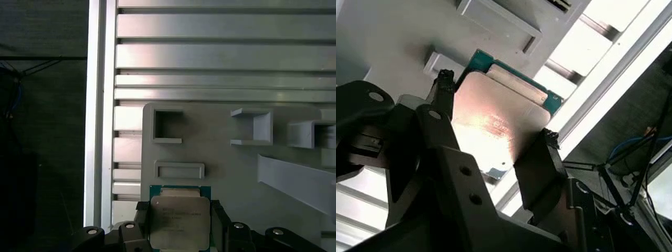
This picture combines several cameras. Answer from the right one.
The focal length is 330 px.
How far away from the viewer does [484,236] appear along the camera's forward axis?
0.069 metres

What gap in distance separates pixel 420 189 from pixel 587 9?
0.194m

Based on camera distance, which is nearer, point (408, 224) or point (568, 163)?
point (408, 224)

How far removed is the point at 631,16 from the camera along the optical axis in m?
0.243

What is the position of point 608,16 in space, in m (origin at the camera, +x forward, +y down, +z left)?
(0.241, -0.077, -0.072)

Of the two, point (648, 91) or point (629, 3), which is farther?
point (648, 91)

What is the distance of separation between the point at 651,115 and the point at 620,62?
45.52 inches

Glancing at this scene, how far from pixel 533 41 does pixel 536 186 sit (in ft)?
0.395

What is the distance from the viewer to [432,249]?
68 mm

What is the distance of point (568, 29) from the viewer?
0.235 meters

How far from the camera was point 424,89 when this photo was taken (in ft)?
0.805

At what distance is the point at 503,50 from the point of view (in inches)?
9.22

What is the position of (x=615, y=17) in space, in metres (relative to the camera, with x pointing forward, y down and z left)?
(0.242, -0.076, -0.078)

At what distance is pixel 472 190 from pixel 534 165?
0.068 m

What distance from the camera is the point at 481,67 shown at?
0.439ft

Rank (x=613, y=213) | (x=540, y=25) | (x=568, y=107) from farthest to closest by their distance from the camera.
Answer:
(x=568, y=107) → (x=540, y=25) → (x=613, y=213)

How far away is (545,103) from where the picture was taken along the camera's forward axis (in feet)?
0.469

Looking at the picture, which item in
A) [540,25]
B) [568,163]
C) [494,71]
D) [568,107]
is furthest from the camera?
[568,163]

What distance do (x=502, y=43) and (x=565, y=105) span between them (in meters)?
0.079

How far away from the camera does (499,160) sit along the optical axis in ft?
0.506

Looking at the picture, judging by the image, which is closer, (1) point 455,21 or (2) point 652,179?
(1) point 455,21

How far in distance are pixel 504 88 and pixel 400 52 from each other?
0.402ft

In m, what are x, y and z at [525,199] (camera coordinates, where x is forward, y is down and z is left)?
(0.140, 0.032, -0.009)
